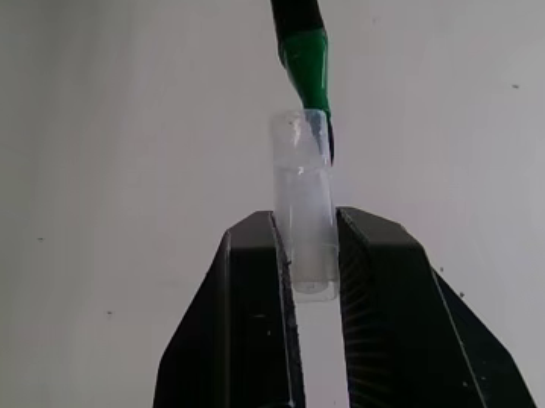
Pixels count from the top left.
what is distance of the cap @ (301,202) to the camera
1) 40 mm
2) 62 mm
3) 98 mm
3
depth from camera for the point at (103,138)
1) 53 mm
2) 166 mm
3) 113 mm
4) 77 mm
2
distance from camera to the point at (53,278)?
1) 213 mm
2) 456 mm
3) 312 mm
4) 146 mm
4
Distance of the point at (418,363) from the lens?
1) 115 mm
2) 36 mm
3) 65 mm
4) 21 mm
3
